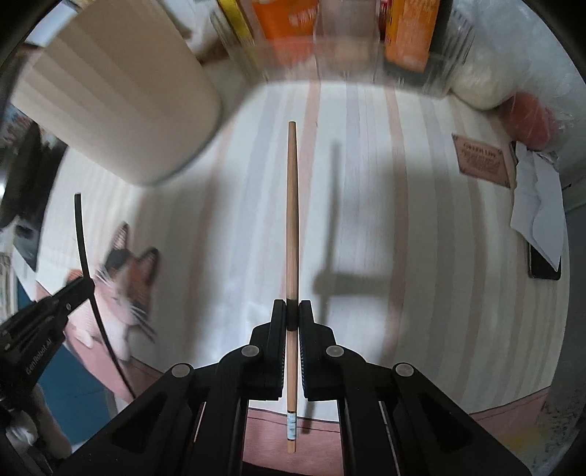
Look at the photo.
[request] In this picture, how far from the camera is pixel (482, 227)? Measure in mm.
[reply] 148 mm.
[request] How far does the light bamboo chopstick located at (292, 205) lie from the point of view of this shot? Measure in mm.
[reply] 131 mm.
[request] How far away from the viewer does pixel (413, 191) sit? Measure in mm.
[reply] 166 mm.
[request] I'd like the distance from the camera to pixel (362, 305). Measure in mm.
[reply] 155 mm.
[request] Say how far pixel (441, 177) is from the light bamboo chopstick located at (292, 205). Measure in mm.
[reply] 141 mm.
